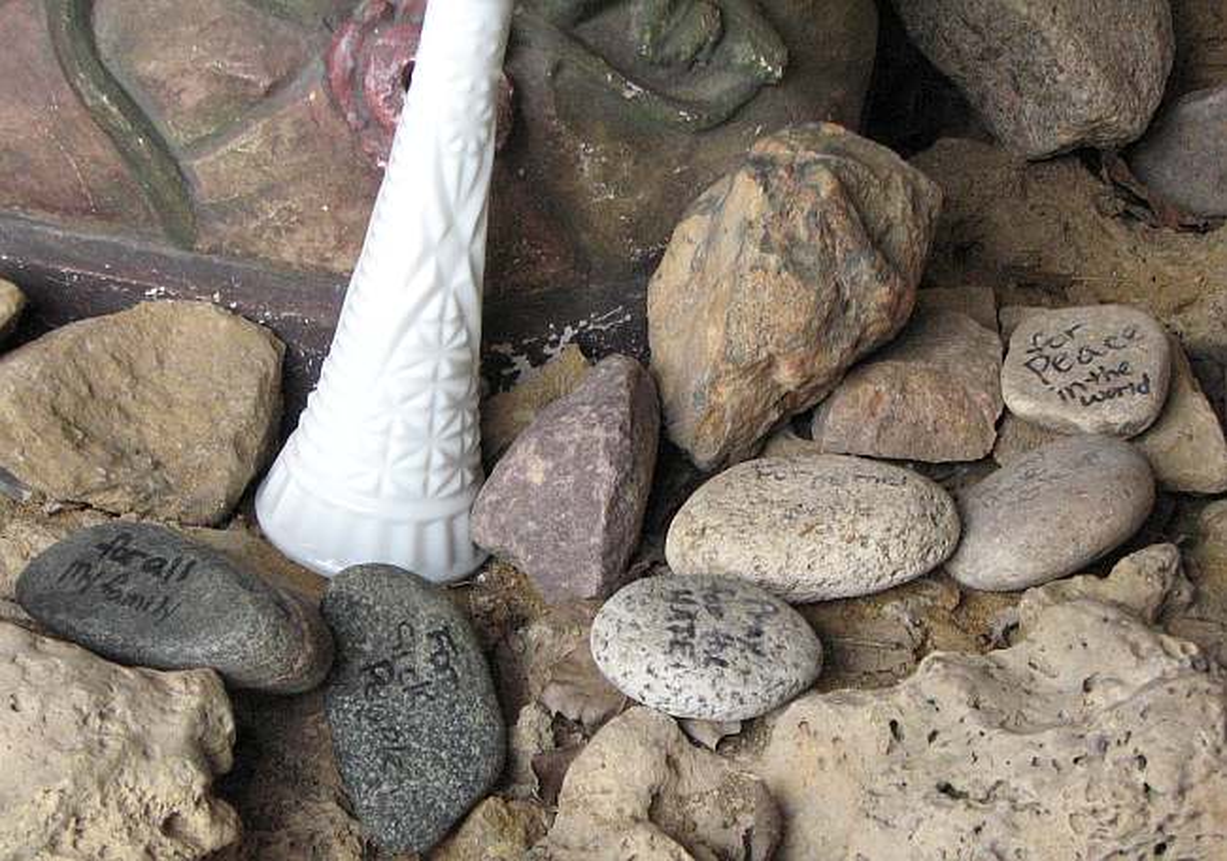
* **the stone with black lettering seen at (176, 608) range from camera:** 0.724 meters
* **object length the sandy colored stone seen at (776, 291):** 0.121 meters
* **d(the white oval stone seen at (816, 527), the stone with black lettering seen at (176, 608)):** 0.206 meters
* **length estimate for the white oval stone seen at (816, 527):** 0.094 meters
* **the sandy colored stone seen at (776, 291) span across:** 0.077 meters
